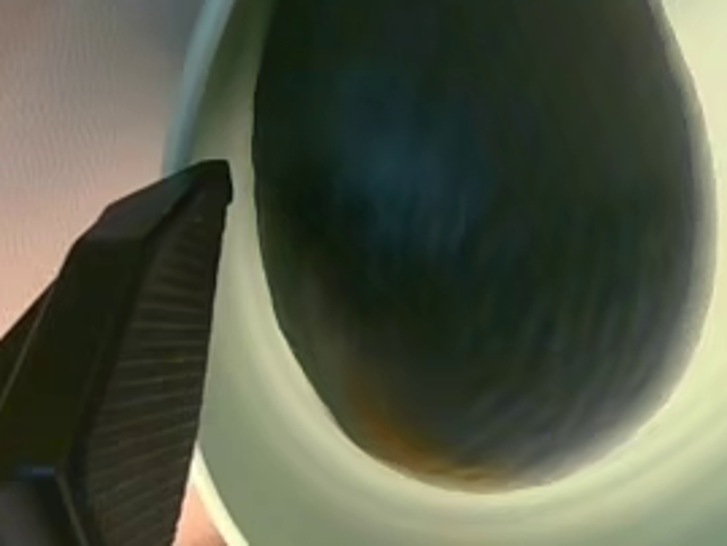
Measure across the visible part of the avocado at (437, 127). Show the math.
Actual size: about 5.7 cm
Endpoints: (255, 201), (672, 34)
Size in pixels = sqrt((672 - 255)^2 + (201 - 34)^2) = 449 px
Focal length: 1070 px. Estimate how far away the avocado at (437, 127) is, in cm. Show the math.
Distance = focal length * actual size / size in pixels = 1070 * 5.7 / 449 = 13.6 cm
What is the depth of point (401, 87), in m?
0.122
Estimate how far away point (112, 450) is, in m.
0.086
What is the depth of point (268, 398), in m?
0.169
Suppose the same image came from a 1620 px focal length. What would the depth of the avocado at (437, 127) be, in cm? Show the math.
Distance = focal length * actual size / size in pixels = 1620 * 5.7 / 449 = 20.6 cm
